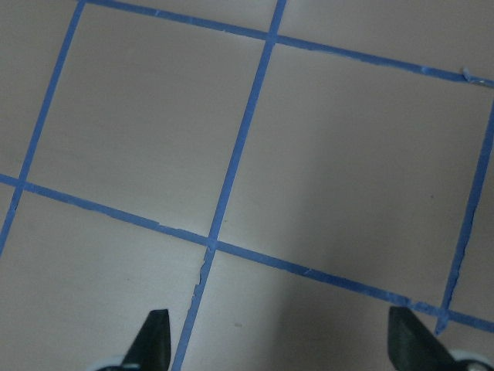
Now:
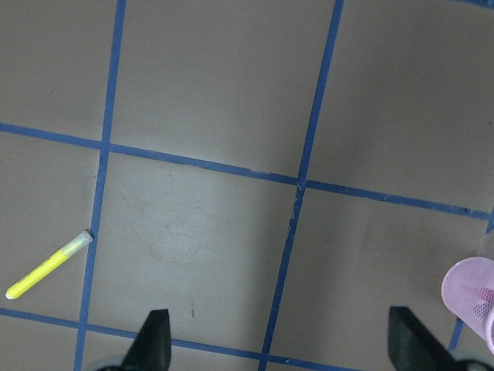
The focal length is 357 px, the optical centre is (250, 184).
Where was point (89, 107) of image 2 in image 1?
[13, 145]
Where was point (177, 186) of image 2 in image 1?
[82, 233]
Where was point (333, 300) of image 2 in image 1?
out of view
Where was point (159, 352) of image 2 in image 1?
on the gripper
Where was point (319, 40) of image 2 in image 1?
[241, 96]
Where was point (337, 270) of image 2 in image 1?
[246, 356]
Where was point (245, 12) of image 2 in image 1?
[170, 66]
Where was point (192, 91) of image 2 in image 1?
[111, 137]
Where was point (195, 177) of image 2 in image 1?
[101, 225]
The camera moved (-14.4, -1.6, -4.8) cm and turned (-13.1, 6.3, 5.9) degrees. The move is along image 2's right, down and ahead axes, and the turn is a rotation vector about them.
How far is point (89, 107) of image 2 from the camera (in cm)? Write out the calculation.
In image 1: (13, 145)
Lens distortion: small
Corrected for the turn = (13, 145) rotated by (13.1, -6.3, -5.9) degrees = (-70, 82)
Shift in x = -70 - 89 = -159 px
Pixels from centre = -70 - 250 = -320 px
Depth = (focal length · move right - pixels from centre · move ahead) / shift = (357 · (-14.4) - (-320) · (-4.8)) / (-159) = (-5140.8 - 1536) / (-159) = -6676.8 / (-159) = 42.0 cm
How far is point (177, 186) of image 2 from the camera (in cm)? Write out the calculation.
In image 1: (82, 233)
Lens distortion: small
Corrected for the turn = (82, 233) rotated by (13.1, -6.3, -5.9) degrees = (35, 171)
Shift in x = 35 - 177 = -142 px
Pixels from centre = 35 - 250 = -215 px
Depth = (focal length · move right - pixels from centre · move ahead) / shift = (357 · (-14.4) - (-215) · (-4.8)) / (-142) = (-5140.8 - 1032) / (-142) = -6172.8 / (-142) = 43.5 cm
